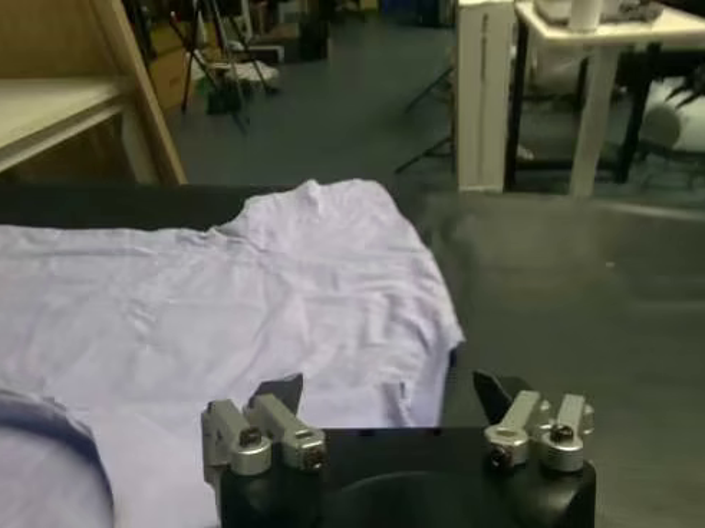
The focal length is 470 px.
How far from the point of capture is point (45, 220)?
1.756 feet

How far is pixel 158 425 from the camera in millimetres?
289

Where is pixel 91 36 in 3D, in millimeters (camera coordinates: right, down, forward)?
(-741, -645, 1366)

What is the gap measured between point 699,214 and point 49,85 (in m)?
1.358

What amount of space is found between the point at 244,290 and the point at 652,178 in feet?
7.559

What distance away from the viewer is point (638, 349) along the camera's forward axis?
0.987 feet

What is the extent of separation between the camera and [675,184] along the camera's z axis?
206.5 cm

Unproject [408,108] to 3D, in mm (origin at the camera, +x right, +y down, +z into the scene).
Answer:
(388, -1070, 3261)

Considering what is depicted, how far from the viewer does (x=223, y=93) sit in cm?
351.7

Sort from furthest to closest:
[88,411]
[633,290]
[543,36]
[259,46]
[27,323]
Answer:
[259,46] → [543,36] → [27,323] → [633,290] → [88,411]

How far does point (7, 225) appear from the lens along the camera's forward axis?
534 mm

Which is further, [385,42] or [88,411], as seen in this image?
[385,42]

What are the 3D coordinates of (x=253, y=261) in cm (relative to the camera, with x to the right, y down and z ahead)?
(-8.8, -0.2, 42.6)

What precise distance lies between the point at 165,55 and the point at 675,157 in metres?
3.365

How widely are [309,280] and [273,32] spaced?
5.378 m

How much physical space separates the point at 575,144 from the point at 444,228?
2.486m

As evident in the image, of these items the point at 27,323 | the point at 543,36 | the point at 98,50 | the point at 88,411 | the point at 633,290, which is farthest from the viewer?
the point at 98,50

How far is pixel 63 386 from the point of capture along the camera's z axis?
1.063ft

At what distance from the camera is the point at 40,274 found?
1.453 feet

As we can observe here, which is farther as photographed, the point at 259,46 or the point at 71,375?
the point at 259,46

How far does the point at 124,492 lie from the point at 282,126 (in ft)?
10.341

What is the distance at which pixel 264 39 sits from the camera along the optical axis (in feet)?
16.144

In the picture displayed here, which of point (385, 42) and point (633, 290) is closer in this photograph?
point (633, 290)
